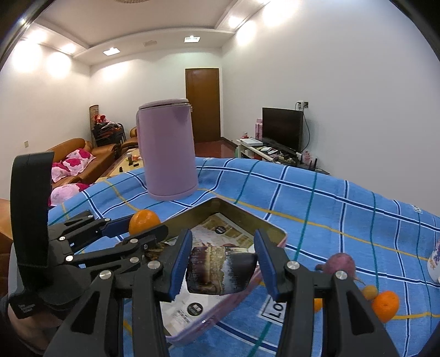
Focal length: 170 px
Looking at the spot at pixel [207, 76] and the purple sweet potato near [341, 263], what sits nearer the lens is the purple sweet potato near [341, 263].
Looking at the spot at pixel [232, 129] and the spot at pixel [279, 262], what sits nearer the lens is the spot at pixel [279, 262].
Looking at the spot at pixel [130, 88] and the spot at pixel [258, 186], what sits nearer the lens is the spot at pixel [258, 186].
Relative to the camera, the spot at pixel [191, 49] sits at a depth of eleven feet.
